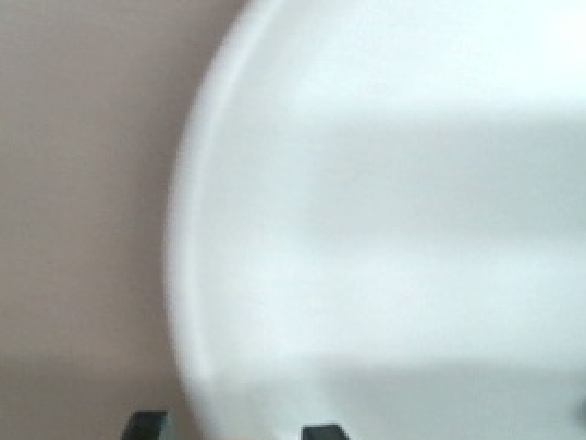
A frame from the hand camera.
Need depth of the surface at (68, 55) from the camera.
a: 3.9 inches
b: 7.9 inches
b: 7.9 inches
distance from camera to the surface at (449, 5)?
a: 55.2 inches
b: 7.5 inches
c: 14.5 inches
d: 28.3 inches
b: 7.5 inches
The surface at (127, 114) is how far from the camera?
a: 8.0 inches
b: 17.1 inches
a: 8.0 inches
Give me the depth of the surface at (438, 103).
a: 35.9 inches
b: 21.5 inches
c: 7.7 inches
d: 12.9 inches
c: 7.7 inches
